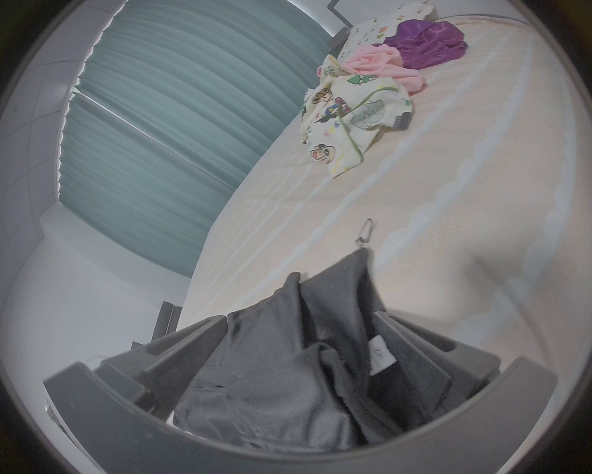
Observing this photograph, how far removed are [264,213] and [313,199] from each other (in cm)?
17.1

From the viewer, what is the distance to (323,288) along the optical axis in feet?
0.423

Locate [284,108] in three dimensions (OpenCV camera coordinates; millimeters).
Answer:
(-100, -1122, 1162)

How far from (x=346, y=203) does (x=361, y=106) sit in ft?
0.449

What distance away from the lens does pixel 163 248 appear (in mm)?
1745

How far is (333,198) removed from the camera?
19.4 cm

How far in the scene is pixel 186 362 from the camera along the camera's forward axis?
1.96 inches

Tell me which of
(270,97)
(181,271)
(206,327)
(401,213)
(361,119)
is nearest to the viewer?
(206,327)

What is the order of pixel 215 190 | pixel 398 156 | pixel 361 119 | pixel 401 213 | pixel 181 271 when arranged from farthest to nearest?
pixel 181 271 > pixel 215 190 > pixel 361 119 > pixel 398 156 > pixel 401 213

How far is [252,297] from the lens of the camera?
229 mm

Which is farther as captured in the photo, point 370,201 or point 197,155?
point 197,155

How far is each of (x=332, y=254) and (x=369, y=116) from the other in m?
0.183

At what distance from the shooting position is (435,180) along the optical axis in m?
0.100

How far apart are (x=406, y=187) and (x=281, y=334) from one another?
0.550ft

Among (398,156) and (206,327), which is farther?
(398,156)

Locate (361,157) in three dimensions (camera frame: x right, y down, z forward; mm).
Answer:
(85, -102, 182)

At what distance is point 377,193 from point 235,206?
0.732 m

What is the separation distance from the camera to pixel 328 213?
0.187 meters

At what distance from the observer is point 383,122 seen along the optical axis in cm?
15.6

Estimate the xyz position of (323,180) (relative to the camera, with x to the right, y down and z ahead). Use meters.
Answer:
(0.042, -0.085, 0.230)

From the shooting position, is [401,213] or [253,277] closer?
[401,213]

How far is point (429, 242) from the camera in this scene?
89 millimetres

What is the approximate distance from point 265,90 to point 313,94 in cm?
126.1
